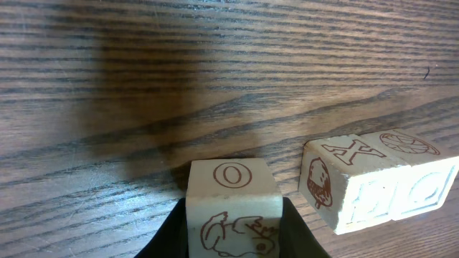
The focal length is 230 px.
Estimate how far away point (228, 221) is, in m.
0.076
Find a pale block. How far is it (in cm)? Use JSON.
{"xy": [233, 193], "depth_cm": 7.6}
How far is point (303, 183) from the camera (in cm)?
11.6
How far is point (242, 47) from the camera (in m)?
0.085
